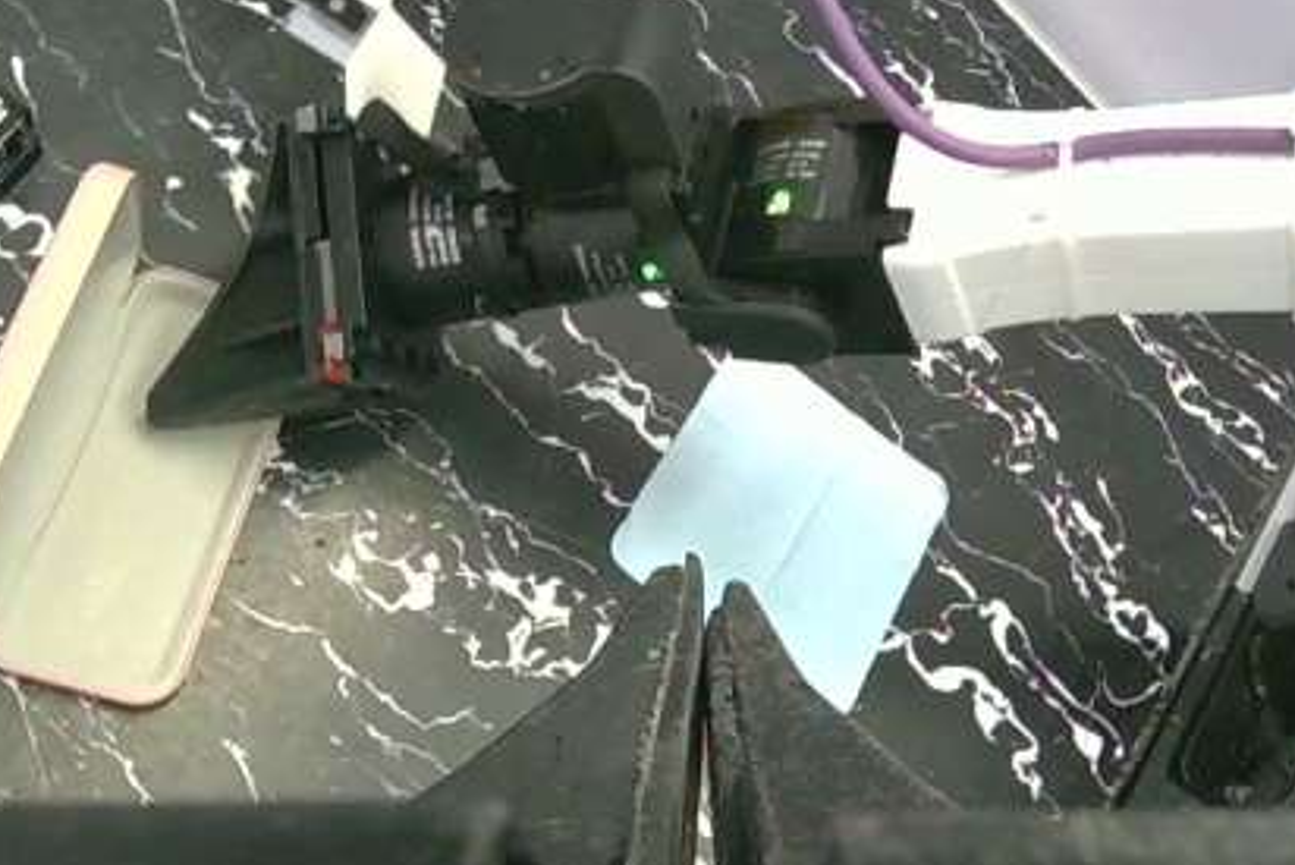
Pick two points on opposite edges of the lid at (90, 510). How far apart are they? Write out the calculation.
Physical size ≈ 16.4 cm
Edges: (17, 674), (193, 281)
Size in pixels = √((193 − 17)² + (674 − 281)²) = 431 px
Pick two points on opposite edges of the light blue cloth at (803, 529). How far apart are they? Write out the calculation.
Physical size ≈ 13.4 cm
Edges: (672, 446), (903, 593)
Size in pixels = √((903 − 672)² + (593 − 446)²) = 274 px
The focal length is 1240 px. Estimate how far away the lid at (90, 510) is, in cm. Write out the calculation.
Depth = focal length × physical size / size in pixels = 1240 × 16.4 / 431 = 47.2 cm
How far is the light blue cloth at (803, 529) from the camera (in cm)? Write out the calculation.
Depth = focal length × physical size / size in pixels = 1240 × 13.4 / 274 = 60.6 cm
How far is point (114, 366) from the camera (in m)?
0.47
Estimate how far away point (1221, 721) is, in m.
0.65
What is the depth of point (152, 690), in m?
0.44
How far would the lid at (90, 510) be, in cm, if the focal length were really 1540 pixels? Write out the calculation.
Depth = focal length × physical size / size in pixels = 1540 × 16.4 / 431 = 58.6 cm
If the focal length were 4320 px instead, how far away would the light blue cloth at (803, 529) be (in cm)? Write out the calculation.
Depth = focal length × physical size / size in pixels = 4320 × 13.4 / 274 = 211.3 cm
